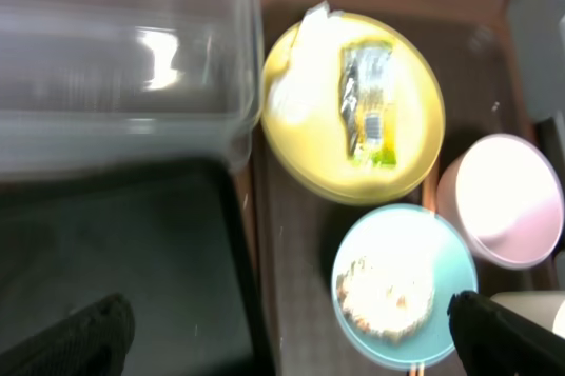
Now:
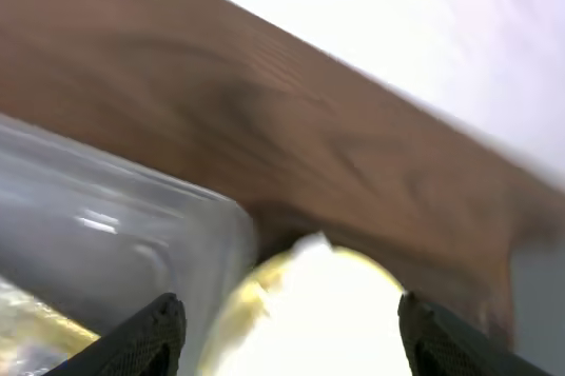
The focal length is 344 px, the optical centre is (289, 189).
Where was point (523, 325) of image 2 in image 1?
[524, 61]
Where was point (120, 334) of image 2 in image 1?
on the gripper
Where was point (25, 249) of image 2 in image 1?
[128, 59]
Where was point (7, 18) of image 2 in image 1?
out of view
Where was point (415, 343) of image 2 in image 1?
on the gripper
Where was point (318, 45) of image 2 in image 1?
out of view
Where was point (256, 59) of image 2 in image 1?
out of view
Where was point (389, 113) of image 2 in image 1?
out of view
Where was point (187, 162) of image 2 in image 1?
out of view
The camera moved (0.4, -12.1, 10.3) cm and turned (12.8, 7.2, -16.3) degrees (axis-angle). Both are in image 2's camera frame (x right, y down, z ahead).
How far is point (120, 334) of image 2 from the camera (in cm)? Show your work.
Same point in image 1: it moves with the camera, so can't triangulate
Estimated depth ~ 6.8 cm
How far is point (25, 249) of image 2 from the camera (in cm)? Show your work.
Same point in image 1: (128, 59)
Lens distortion: small
Without the rotation = (128, 59) rotated by (-12.8, -7.2, 16.3) degrees = (119, 91)
Disparity in y = 91 - 249 = -158 px
Pixels from centre = 91 - 189 = -98 px
Depth = (focal length * move down - pixels from centre * move ahead) / disparity = (344 * (-12.1) - (-98) * 10.3) / (-158) = (-4162.4 - (-1009.4)) / (-158) = -3153 / (-158) = 20.0 cm
